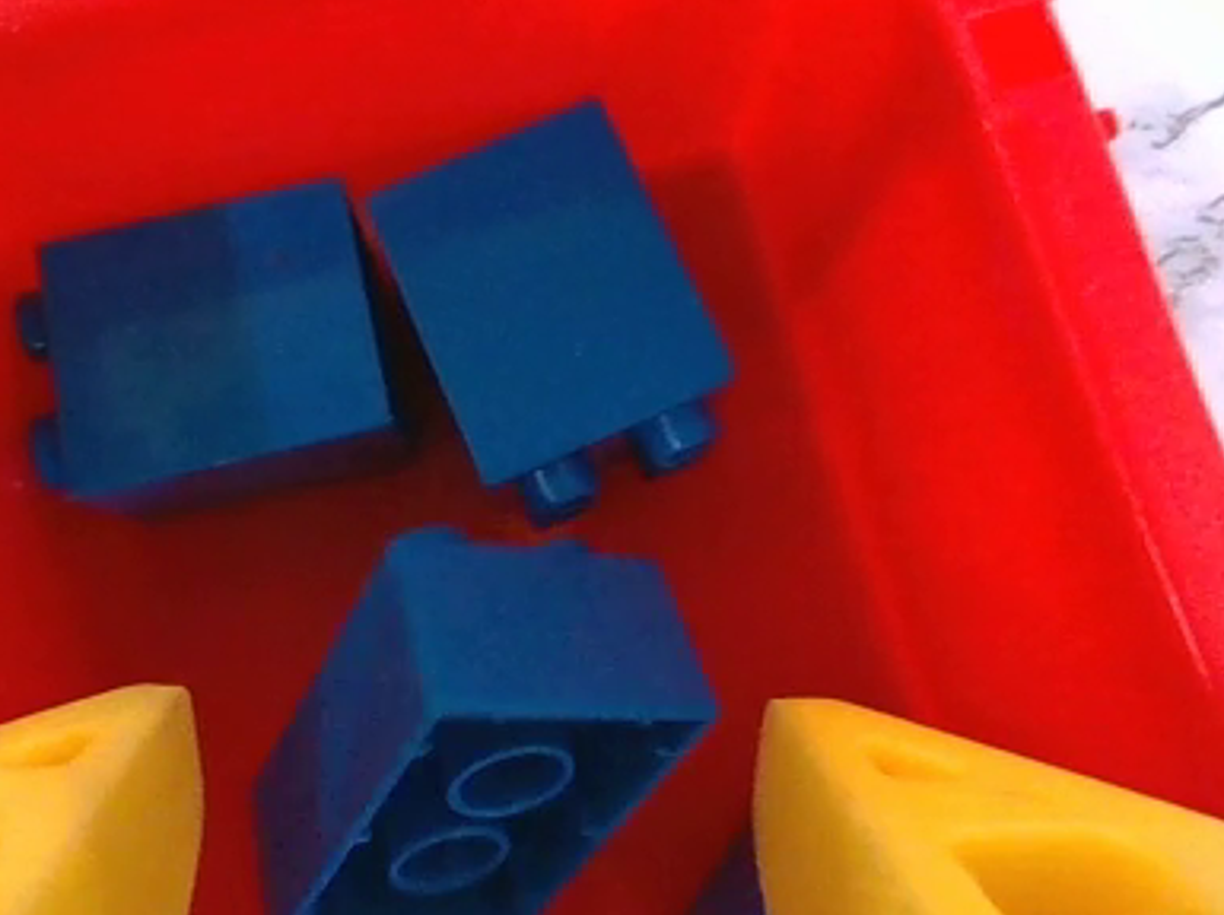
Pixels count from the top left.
Quick check: width of the blue lego at pixel 570,338? (Unit: centimetres)
For the blue lego at pixel 570,338, the width is 3.1 centimeters.

Depth to the blue lego at pixel 570,338, please. (Unit: centimetres)
Judging by eye, the blue lego at pixel 570,338 is 14.4 centimeters from the camera.

Estimate depth: the small blue plastic brick at pixel 507,694. (Unit: centimetres)
The depth of the small blue plastic brick at pixel 507,694 is 11.2 centimeters.

